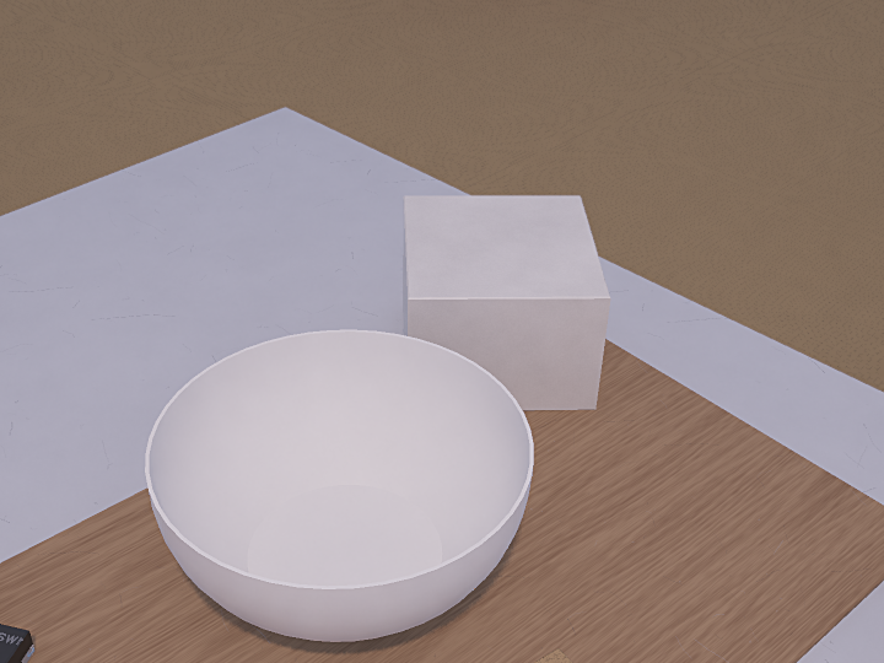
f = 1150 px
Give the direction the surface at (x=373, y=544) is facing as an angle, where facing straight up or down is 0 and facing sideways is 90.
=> 0 degrees
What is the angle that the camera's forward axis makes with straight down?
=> 54 degrees
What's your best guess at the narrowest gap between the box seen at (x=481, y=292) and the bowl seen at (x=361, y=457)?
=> 3.1 centimeters
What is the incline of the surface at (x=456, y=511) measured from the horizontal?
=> 40 degrees
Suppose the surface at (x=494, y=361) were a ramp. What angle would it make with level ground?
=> 90 degrees
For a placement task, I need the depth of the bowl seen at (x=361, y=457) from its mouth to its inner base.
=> 7.2 centimeters
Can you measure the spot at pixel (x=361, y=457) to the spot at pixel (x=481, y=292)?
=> 11.0 centimeters
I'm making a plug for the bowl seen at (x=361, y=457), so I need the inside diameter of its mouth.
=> 17.2 centimeters
